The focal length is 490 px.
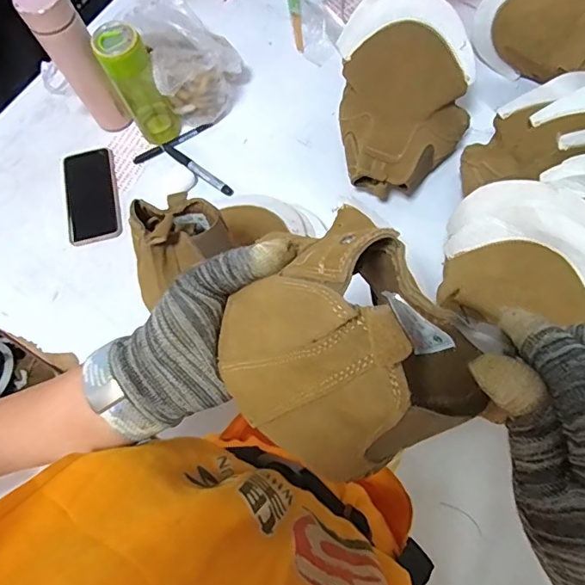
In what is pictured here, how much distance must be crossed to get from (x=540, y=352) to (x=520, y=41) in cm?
73.6

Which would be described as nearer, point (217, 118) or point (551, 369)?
point (551, 369)

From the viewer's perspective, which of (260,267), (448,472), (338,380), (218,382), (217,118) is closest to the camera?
(338,380)

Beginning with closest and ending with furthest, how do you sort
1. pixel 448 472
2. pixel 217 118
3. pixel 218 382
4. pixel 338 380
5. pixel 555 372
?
pixel 555 372 → pixel 338 380 → pixel 218 382 → pixel 448 472 → pixel 217 118

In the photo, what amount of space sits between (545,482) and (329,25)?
2.892 ft

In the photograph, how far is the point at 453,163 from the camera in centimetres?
76.3

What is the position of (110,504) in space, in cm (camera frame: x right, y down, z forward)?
(-9.2, 10.7, 25.4)

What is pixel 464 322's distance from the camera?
0.21 m

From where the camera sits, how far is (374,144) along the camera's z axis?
0.70 meters

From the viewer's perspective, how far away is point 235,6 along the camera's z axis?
95.0 cm

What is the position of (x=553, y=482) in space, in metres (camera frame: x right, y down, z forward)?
(0.102, 0.074, 0.184)

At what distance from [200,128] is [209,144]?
3.3cm

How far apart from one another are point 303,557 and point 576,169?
49.4 cm

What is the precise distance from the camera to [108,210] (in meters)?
0.78

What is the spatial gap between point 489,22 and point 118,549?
2.916ft

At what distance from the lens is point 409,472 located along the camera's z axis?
60.8cm

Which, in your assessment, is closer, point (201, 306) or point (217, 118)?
point (201, 306)

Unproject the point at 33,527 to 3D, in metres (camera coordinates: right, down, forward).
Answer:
(-0.119, 0.108, 0.233)

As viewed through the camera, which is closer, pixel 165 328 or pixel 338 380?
pixel 338 380

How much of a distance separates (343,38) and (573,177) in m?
0.39

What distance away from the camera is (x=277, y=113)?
82.6 cm

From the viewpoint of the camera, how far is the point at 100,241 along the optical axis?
77.4 centimetres

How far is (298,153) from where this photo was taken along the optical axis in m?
0.81
